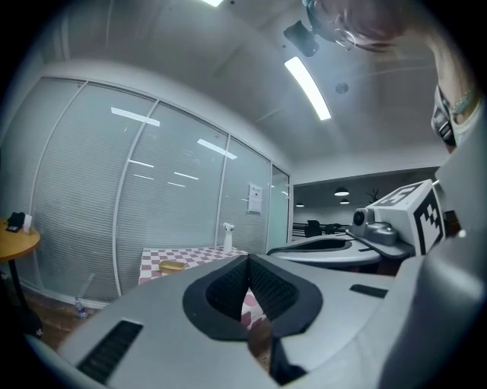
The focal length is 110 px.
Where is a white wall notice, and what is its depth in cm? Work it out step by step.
Position in the image: (254, 198)
Opposite edges: (254, 212), (256, 185)
Apparent span = sqrt((256 - 254)**2 + (212 - 185)**2) = 27 px
Physical span ~ 44.7 cm
Depth = focal length * physical span / apparent span = 110 * 44.7 / 27 = 182.1 cm
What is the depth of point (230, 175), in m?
1.585
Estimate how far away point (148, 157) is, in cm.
90.9
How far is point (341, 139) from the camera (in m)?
2.056
